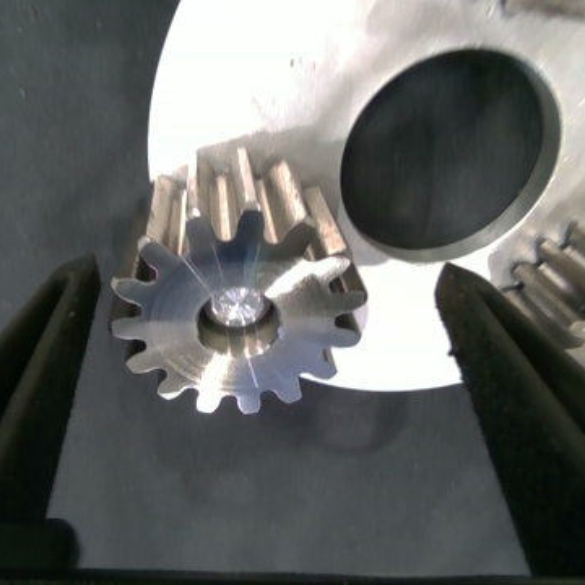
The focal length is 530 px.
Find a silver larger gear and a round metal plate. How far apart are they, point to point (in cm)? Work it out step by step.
Silver larger gear: at (247, 301), depth ≈ 11.0 cm
Round metal plate: at (277, 67), depth ≈ 11.1 cm
Offset across the image ≈ 5.0 cm
Depth offset = 11.1 − 11.0 = 0.1 cm
Straight-line distance = √(offset across the image² + depth offset²) = √(5.0² + 0.1²) = 5.0 cm
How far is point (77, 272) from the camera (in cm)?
11.4
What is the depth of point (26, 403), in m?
0.082
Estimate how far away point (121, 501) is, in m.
0.199
